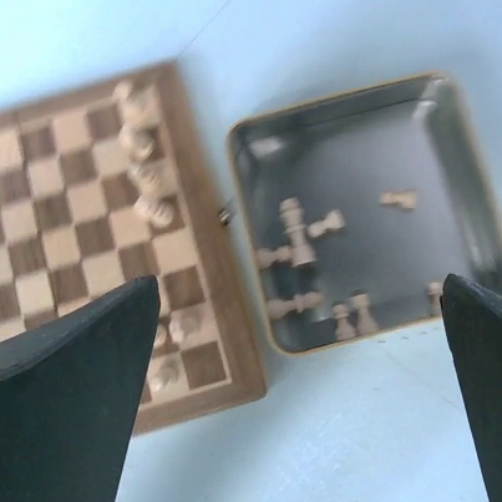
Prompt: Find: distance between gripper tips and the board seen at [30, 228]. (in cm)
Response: approximately 33.1 centimeters

